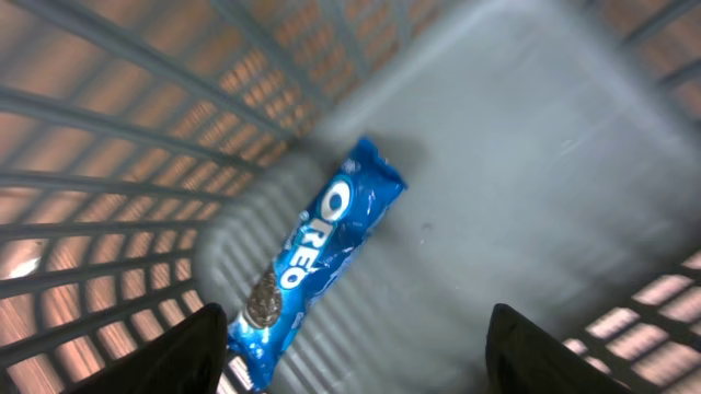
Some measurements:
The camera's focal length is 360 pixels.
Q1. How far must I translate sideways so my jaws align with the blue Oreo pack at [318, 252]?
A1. 2.4 centimetres left.

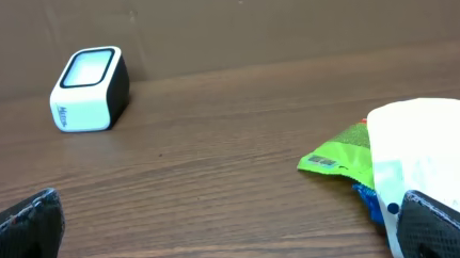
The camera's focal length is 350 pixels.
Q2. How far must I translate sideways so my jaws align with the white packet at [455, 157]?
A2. 15.3 centimetres right.

